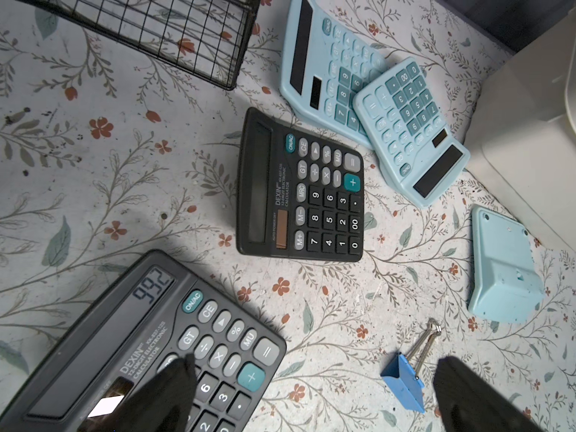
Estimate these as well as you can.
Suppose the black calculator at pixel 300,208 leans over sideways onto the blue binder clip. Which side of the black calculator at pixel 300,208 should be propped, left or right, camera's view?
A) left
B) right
B
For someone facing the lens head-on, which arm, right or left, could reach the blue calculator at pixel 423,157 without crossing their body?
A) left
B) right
A
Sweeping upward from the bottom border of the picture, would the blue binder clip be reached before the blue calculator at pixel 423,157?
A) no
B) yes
B
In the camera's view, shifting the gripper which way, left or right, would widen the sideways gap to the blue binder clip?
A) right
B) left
B
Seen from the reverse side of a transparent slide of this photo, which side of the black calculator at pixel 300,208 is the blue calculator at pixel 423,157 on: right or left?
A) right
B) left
B
